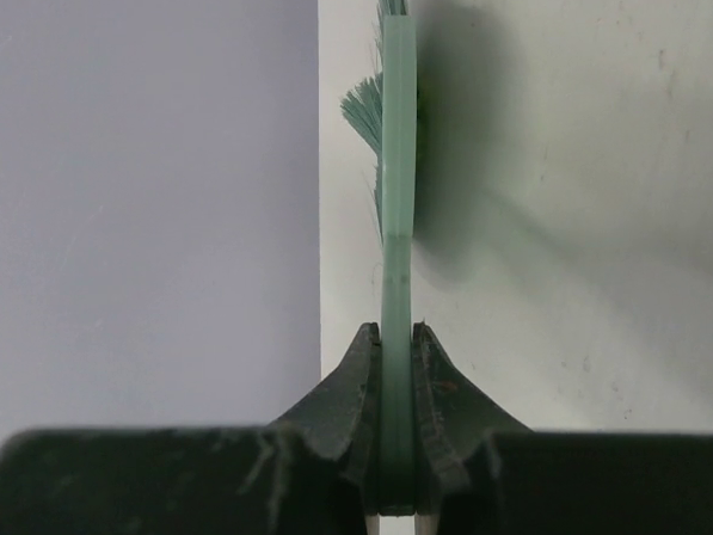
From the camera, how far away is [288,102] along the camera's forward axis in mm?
394

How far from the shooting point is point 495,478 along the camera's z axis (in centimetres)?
3.0

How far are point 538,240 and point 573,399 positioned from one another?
0.05m

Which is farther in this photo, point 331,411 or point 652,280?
point 652,280

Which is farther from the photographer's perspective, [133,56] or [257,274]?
[257,274]

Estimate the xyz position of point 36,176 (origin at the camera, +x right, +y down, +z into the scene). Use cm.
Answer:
(-20.9, -6.0, 35.3)

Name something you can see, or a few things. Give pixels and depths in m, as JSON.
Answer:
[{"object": "teal brush", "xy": [395, 159], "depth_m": 0.129}]

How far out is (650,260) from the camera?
0.13 m

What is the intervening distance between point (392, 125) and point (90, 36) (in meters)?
0.29

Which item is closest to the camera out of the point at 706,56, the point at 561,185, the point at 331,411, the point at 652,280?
the point at 331,411

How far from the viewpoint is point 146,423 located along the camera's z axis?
44.7 cm

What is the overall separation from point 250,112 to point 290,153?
0.136 feet

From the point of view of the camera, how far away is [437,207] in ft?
0.72

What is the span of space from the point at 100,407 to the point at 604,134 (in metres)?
0.42

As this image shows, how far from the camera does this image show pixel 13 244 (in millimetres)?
361

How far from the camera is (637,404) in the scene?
13.8 centimetres

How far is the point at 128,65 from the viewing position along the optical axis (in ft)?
1.16

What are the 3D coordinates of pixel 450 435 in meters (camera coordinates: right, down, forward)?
(0.013, 0.023, 0.069)
